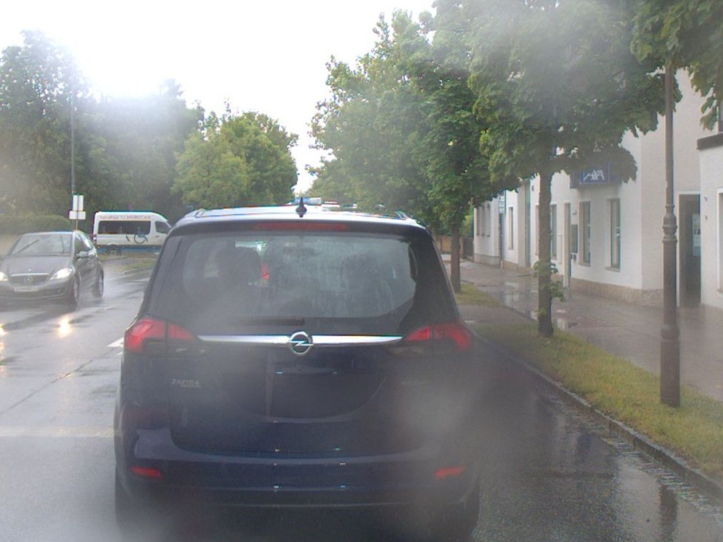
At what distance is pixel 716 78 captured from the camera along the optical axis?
7287mm

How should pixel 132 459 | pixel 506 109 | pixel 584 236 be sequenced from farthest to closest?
pixel 584 236 → pixel 506 109 → pixel 132 459

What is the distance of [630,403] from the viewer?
980 cm

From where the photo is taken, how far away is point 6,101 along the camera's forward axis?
5435 centimetres

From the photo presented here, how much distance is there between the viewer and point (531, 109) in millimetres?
14948

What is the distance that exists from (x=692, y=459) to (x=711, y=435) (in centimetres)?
45

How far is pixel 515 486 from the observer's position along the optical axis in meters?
5.13

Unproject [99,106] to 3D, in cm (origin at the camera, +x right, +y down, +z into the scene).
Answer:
(-1304, -783, 5775)

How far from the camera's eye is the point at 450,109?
2951cm

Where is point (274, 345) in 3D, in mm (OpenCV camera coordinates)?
(-388, 317, 5214)

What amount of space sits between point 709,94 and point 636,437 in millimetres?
2815

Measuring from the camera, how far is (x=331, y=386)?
17.2 feet

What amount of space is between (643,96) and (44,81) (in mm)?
44099

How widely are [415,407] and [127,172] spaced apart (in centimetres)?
5384

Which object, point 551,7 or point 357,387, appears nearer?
point 357,387

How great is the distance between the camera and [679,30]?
7.23 meters

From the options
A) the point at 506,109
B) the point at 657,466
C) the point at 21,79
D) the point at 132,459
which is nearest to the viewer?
the point at 132,459

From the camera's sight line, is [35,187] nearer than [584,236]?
No

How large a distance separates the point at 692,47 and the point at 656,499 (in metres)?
18.9

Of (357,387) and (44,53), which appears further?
(44,53)

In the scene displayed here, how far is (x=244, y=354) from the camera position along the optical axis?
16.9 feet

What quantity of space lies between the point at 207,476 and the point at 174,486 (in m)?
0.16

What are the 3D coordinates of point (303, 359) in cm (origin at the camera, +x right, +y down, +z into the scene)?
(-26, 37, 516)
